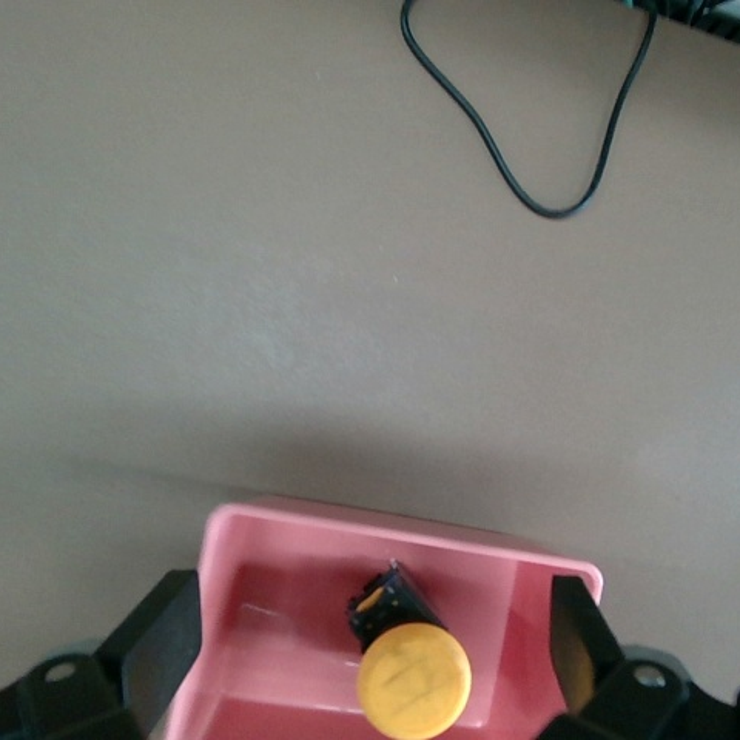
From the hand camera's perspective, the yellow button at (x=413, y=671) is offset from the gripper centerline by 1.7 inches down.
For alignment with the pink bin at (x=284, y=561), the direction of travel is left.
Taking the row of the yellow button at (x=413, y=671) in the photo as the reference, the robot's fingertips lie above it.
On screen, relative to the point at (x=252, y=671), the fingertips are higher.
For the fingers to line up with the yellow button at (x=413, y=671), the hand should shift 0.4 inches to the right.
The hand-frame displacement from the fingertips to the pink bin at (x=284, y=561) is 2.0 inches to the left, 1.5 inches down and 4.1 inches forward.
